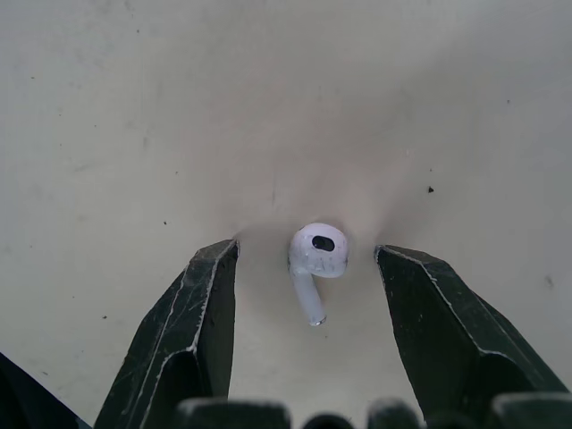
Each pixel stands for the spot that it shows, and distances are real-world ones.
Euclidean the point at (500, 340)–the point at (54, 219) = 4.8 inches.
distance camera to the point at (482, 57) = 3.6 inches.
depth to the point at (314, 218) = 4.1 inches.
